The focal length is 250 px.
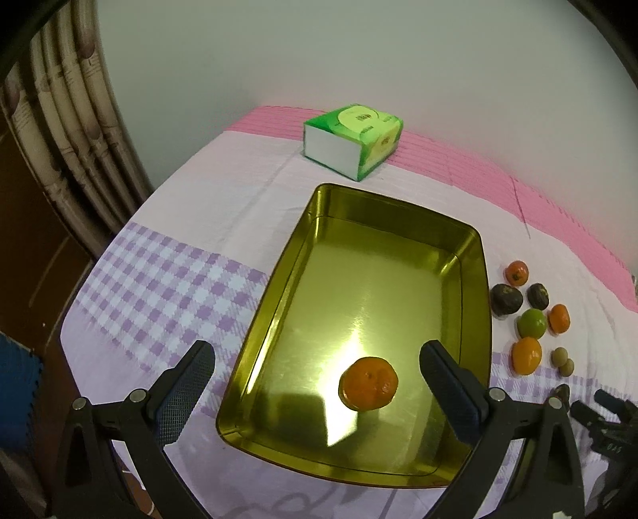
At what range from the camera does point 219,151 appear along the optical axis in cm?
34.5

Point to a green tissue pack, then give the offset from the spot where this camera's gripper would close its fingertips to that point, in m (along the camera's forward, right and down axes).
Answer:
(353,140), offset (0.136, 0.044, -0.192)

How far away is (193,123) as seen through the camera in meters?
0.552

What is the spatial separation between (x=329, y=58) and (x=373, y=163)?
25.8cm

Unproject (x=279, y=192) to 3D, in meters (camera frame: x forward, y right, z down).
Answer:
(0.290, -0.046, -0.096)

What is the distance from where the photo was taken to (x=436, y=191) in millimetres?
315

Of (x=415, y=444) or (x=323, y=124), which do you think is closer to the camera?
(x=415, y=444)

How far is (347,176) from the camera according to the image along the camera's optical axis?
31.3 cm

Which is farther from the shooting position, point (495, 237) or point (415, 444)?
point (495, 237)

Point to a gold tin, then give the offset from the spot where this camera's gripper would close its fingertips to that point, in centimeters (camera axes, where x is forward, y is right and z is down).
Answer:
(399, 212), offset (10.3, 8.3, -9.3)

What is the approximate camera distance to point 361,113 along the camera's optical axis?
302mm

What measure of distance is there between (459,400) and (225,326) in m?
0.184

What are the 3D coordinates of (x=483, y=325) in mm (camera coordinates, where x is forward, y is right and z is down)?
(165, 137, 46)

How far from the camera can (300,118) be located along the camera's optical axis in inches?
16.36

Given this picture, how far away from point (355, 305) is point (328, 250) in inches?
2.50

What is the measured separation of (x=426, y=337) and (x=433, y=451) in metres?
0.105

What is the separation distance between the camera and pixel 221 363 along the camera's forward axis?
0.592ft

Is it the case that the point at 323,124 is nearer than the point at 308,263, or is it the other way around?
the point at 308,263

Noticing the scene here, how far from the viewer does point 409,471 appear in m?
0.137
